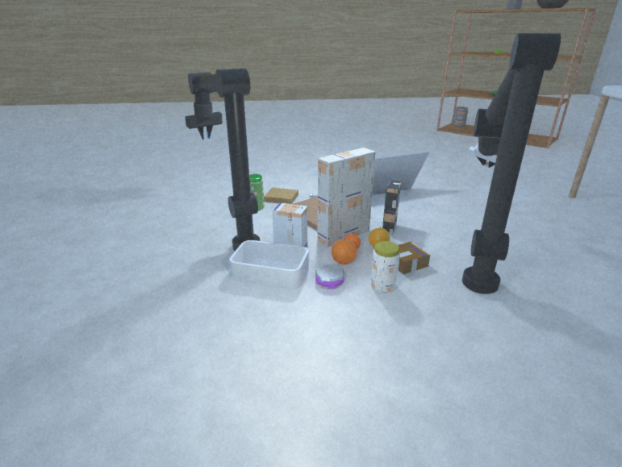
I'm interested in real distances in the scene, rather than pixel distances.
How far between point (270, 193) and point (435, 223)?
0.69 metres

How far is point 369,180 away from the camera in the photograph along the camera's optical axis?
1.35 m

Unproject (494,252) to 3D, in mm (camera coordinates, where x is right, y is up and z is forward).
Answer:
(493, -52, 1063)

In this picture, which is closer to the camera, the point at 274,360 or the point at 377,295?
the point at 274,360

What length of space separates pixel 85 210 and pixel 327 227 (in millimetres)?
1035

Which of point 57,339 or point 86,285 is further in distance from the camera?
point 86,285

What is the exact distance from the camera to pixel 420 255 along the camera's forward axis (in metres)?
1.22

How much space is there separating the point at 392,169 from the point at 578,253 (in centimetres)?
72.9

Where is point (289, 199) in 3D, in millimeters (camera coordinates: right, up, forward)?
(-91, 143, 1654)

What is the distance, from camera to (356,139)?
259.6 cm

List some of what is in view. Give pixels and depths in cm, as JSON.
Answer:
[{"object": "jar", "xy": [385, 266], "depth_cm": 108.0}, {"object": "box", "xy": [391, 206], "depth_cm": 137.3}, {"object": "can", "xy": [329, 277], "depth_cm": 113.3}]

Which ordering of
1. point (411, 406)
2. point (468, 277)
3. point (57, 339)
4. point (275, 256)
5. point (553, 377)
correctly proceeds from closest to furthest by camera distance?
point (411, 406), point (553, 377), point (57, 339), point (468, 277), point (275, 256)

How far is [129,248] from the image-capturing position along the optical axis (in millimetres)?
1349

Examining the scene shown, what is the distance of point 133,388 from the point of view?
0.83 metres

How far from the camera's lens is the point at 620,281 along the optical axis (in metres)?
1.18

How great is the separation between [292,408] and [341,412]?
3.86 inches

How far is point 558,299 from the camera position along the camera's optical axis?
1.10 meters

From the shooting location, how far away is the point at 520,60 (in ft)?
2.87
